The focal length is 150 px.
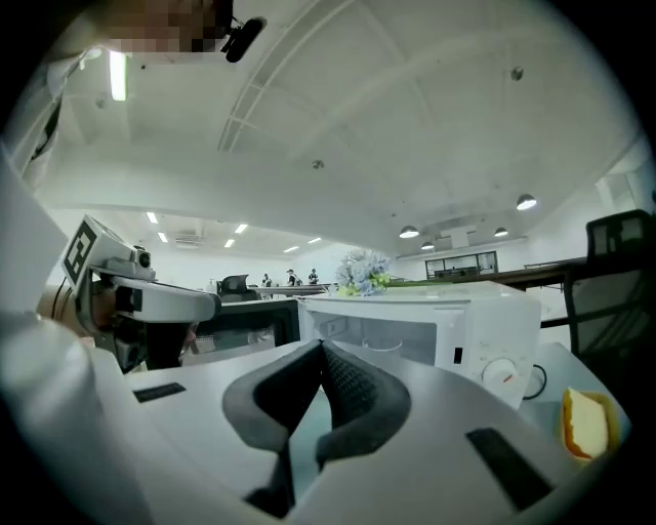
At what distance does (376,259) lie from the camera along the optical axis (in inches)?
10.56

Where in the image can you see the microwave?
(482, 318)

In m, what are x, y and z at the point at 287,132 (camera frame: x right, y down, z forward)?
(-0.688, -2.249, 2.175)

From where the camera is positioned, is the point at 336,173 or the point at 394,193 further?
the point at 394,193

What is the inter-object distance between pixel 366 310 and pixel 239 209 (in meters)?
2.950

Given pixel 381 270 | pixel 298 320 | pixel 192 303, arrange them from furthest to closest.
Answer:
pixel 298 320
pixel 381 270
pixel 192 303

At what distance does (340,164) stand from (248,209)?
83.96 inches

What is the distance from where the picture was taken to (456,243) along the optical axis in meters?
5.085

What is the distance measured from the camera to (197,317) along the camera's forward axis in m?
0.114

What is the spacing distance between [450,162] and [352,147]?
7.959 feet

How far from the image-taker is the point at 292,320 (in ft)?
1.168

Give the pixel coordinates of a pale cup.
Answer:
(381, 345)

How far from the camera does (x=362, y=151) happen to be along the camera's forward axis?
271.4 centimetres

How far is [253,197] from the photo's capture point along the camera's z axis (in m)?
2.594

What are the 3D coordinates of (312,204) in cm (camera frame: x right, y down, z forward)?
(-34.3, -131.2, 336.2)

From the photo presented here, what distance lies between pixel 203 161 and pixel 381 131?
10.478 feet

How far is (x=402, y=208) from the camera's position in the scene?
4.573 m

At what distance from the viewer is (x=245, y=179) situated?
96.02 inches

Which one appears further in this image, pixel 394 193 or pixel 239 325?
pixel 394 193
